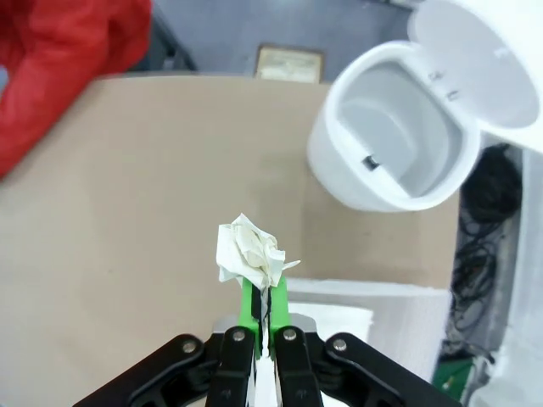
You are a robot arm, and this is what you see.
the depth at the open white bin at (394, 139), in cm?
34.5 cm

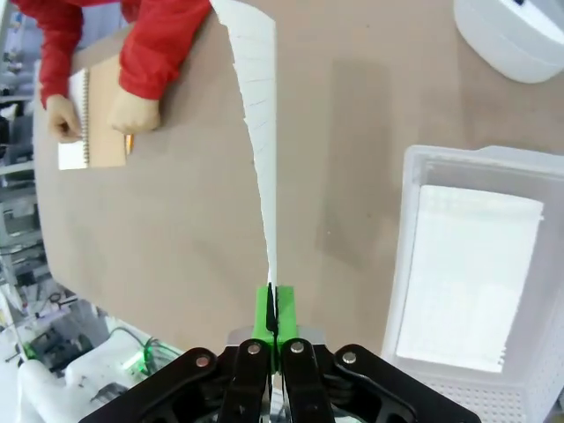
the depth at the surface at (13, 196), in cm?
190.2 cm

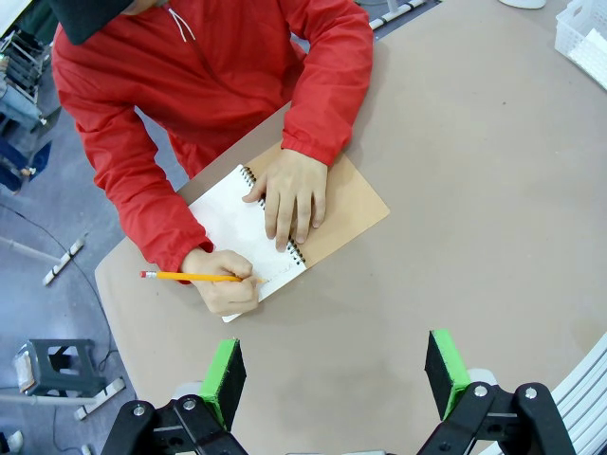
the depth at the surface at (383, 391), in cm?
38.3 cm

